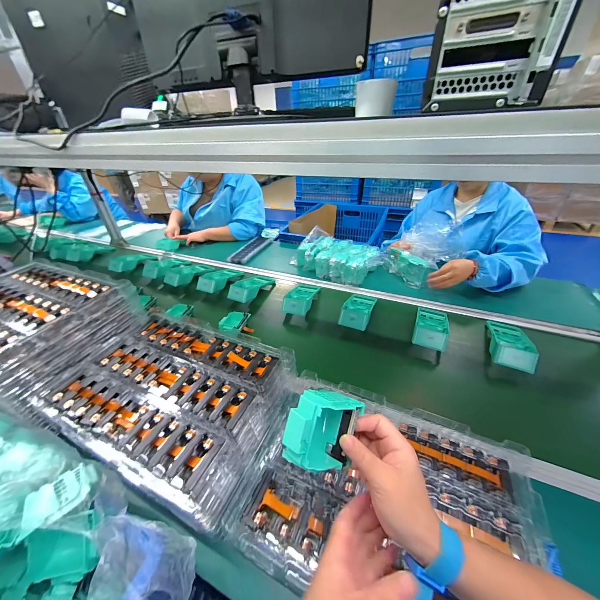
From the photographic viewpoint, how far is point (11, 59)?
3.450 ft

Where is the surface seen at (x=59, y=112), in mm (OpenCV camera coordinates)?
(-766, -597, 801)

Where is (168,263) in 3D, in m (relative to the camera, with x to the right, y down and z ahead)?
(-0.577, -0.159, 1.103)

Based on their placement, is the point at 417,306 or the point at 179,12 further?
the point at 417,306

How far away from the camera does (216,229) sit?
4.319ft

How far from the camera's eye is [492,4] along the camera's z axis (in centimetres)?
21.1

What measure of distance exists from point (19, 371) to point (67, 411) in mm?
126

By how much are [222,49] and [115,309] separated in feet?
1.798

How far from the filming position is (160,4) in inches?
18.00

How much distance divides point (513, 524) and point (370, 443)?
235mm

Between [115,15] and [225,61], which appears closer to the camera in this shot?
[225,61]

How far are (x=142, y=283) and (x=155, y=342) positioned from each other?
64.0cm

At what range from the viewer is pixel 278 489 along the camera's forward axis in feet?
1.237

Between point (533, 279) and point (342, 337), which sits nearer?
point (342, 337)

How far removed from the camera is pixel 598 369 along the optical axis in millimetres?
671

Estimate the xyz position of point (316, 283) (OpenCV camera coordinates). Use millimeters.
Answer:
(63, -61, 959)

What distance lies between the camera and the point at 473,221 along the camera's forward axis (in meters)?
0.984

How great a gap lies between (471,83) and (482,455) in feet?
1.652

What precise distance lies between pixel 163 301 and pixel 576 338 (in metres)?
1.297

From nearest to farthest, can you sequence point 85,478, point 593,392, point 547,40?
point 547,40 < point 85,478 < point 593,392

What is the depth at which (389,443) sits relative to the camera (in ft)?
0.906

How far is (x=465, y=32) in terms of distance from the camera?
225 mm

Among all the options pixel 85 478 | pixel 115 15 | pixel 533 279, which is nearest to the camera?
pixel 85 478
